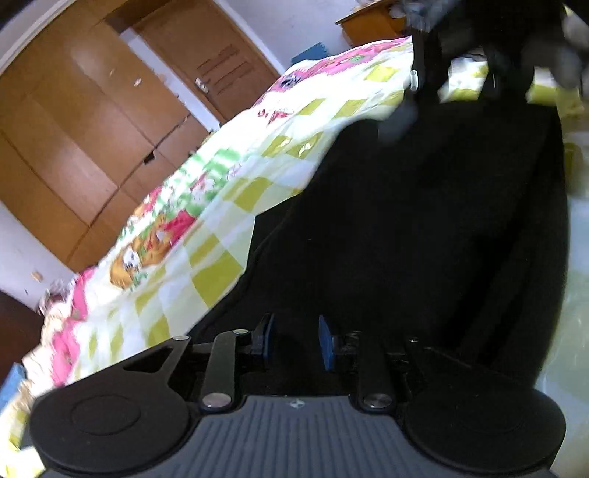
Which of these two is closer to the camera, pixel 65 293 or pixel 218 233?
pixel 218 233

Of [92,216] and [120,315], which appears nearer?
[120,315]

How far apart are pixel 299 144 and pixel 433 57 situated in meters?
0.330

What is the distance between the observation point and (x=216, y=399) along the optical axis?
0.058m

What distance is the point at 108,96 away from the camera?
4.777 feet

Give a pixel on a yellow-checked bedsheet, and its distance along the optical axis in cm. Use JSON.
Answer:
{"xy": [221, 206], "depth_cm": 44.6}

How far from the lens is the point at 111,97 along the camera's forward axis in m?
1.470

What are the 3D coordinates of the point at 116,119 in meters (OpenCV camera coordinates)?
(-1.366, -1.023, 1.557)

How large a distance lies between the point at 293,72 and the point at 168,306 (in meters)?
1.256

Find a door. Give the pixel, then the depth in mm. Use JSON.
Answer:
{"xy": [221, 74], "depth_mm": 2254}

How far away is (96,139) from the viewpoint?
5.006ft

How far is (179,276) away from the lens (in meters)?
0.332

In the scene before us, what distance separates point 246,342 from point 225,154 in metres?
0.607

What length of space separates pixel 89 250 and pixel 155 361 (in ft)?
7.658

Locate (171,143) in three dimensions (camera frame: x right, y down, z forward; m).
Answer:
(-0.980, -0.866, 1.862)

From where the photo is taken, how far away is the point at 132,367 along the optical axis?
0.070 metres

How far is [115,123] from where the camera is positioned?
5.136 feet

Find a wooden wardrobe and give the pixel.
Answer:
(74, 129)

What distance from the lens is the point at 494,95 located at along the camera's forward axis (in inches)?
5.03

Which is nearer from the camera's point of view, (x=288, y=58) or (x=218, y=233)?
(x=218, y=233)
